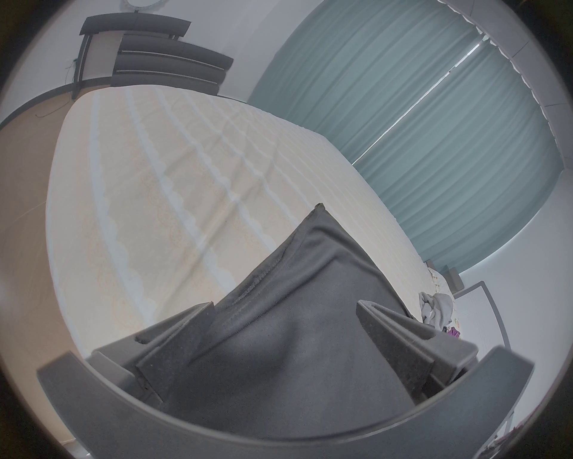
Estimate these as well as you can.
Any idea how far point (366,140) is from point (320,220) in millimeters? 1460 mm.
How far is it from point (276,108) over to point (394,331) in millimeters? 2203 mm.
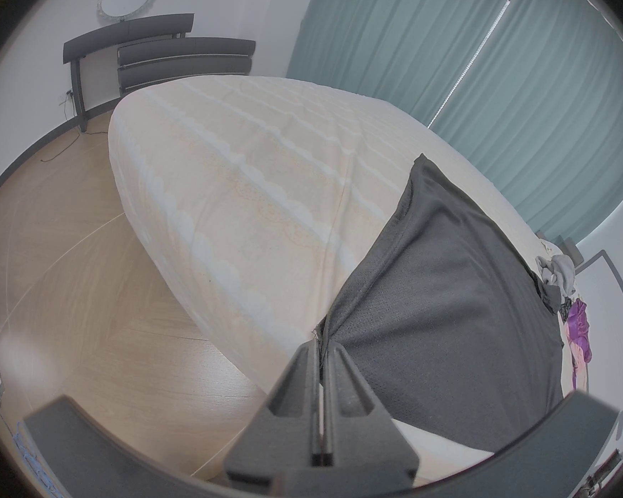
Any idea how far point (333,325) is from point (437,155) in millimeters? 629 mm.
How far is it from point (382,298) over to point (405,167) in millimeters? 269 mm.
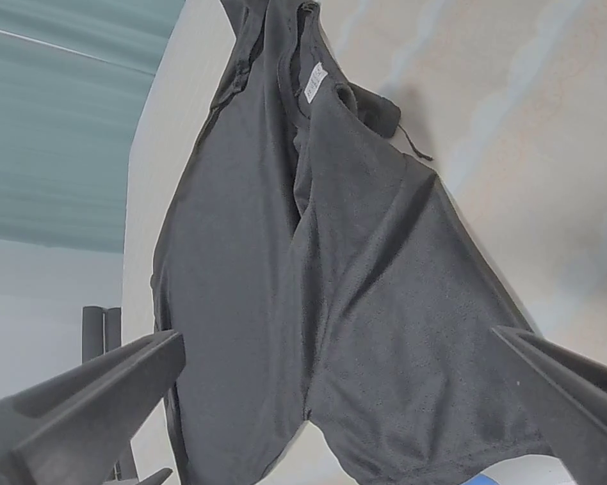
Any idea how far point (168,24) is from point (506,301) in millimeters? 1786 mm.
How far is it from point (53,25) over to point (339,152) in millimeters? 1825 mm.
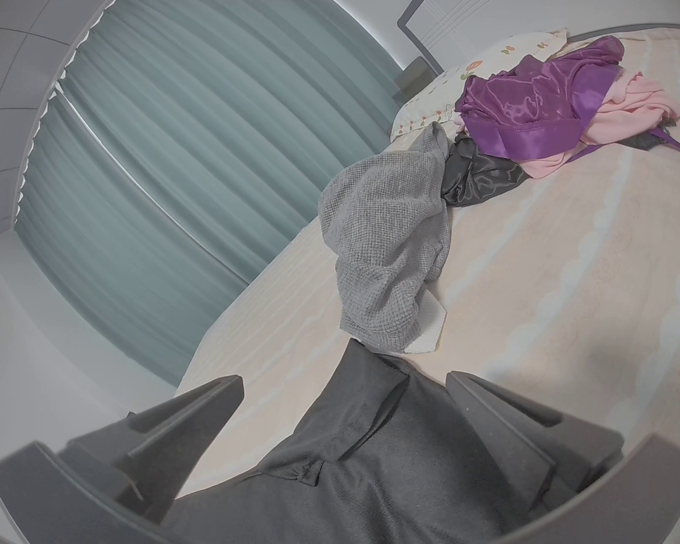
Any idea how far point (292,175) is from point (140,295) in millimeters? 1559 mm.
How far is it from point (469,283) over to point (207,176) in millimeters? 1483 mm.
